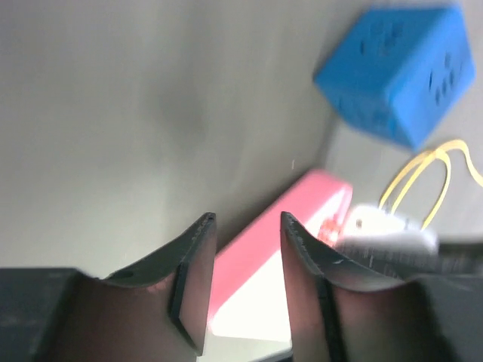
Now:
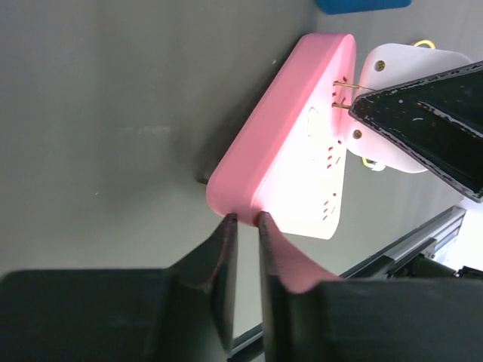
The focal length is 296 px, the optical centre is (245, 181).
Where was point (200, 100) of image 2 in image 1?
[222, 193]
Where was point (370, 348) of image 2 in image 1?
on the gripper
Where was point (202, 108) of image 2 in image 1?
[222, 199]
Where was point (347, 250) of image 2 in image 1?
hidden
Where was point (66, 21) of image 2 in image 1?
[131, 144]
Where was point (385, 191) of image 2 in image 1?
hidden
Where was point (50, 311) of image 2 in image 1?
on the gripper
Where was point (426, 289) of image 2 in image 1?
on the gripper
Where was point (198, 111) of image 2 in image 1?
[219, 201]
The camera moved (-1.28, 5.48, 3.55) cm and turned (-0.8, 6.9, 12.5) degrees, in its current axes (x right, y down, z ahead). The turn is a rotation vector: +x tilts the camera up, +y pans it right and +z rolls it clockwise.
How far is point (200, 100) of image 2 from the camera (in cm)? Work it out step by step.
In image 1: (222, 193)
Lens distortion: small
Corrected for the turn = (222, 193) rotated by (0.8, -6.9, -12.5) degrees = (189, 198)
Disparity in y = 198 - 100 = 98 px
Pixels from centre = 198 - 181 = 17 px
Depth = (focal length * move down - pixels from centre * move ahead) / disparity = (296 * 5.48 - 17 * 3.55) / 98 = (1622.08 - 60.35) / 98 = 1561.73 / 98 = 15.9 cm
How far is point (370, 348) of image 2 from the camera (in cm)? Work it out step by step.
In image 1: it moves with the camera, so can't triangulate
Depth by eye ~ 2.9 cm
